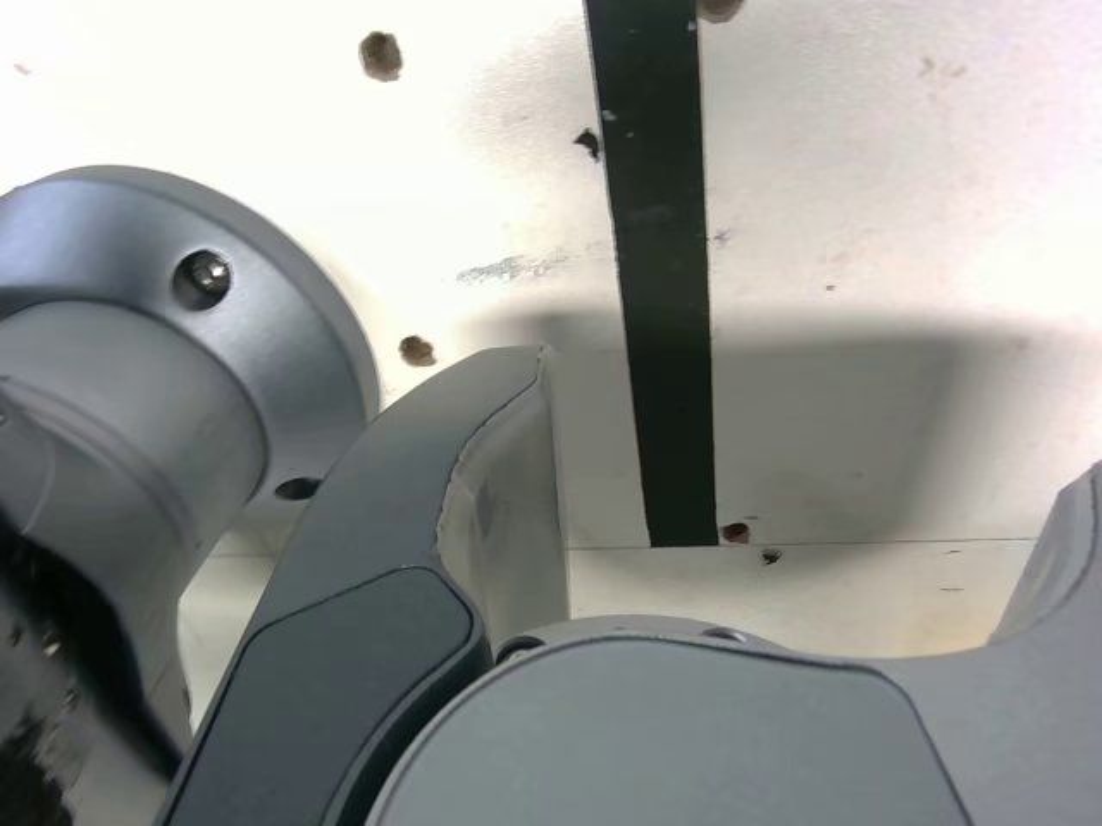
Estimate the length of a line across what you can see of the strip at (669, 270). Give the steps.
True size: about 2.0 cm
Endpoints: (619, 276), (708, 266)
Size in the image = sqrt((708 - 619)^2 + (276 - 266)^2) = 90 px
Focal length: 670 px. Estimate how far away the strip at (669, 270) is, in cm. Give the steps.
Depth = focal length * true size / size in the image = 670 * 2.0 / 90 = 14.9 cm
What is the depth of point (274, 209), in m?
0.152
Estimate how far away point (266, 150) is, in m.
0.144
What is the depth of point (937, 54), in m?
0.120
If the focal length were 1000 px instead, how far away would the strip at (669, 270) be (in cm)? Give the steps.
Depth = focal length * true size / size in the image = 1000 * 2.0 / 90 = 22.2 cm
